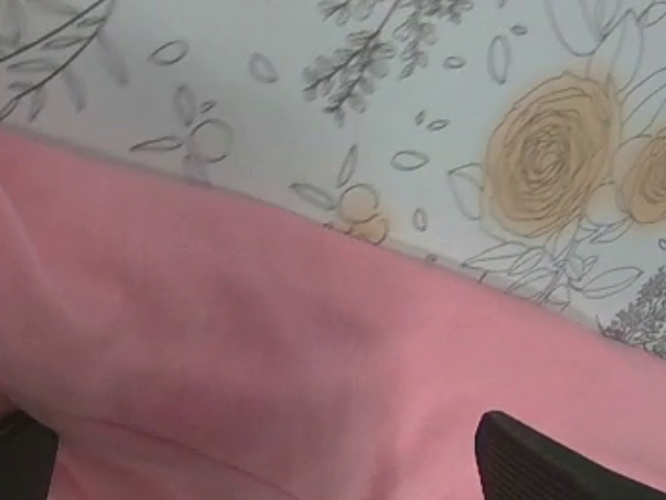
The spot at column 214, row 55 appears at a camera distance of 0.135 m.
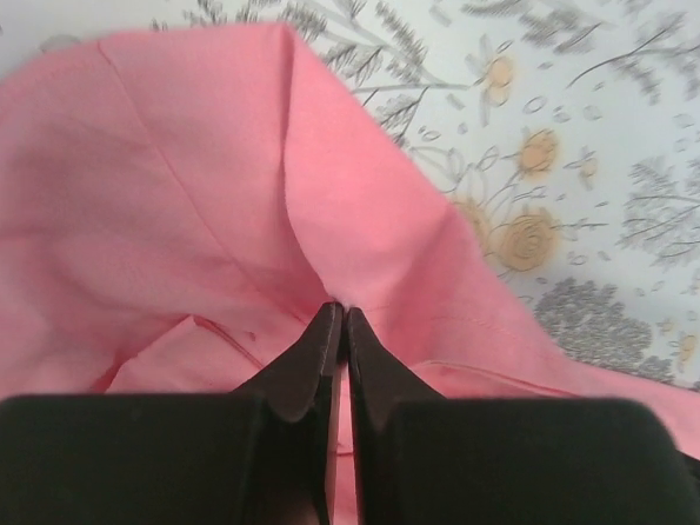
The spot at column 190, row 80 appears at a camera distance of 0.140 m.
